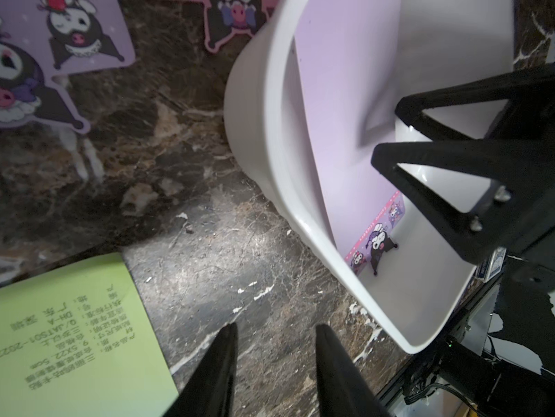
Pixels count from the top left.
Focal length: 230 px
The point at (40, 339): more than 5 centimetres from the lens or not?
yes
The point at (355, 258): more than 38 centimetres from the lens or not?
no
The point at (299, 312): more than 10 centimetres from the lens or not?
yes
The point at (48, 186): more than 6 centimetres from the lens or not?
yes
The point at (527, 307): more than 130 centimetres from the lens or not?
no
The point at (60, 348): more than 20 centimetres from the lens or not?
no
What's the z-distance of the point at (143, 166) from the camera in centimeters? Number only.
10.8
